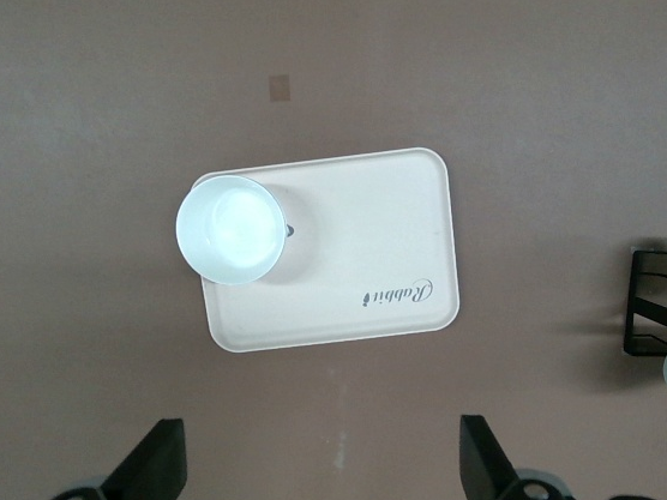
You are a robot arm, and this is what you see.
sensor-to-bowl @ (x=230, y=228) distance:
547 mm
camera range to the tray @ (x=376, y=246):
558 mm
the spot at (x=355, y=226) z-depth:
556 mm
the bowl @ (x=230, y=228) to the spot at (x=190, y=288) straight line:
97 mm
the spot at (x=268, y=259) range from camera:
530 mm
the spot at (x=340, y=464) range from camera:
596 mm
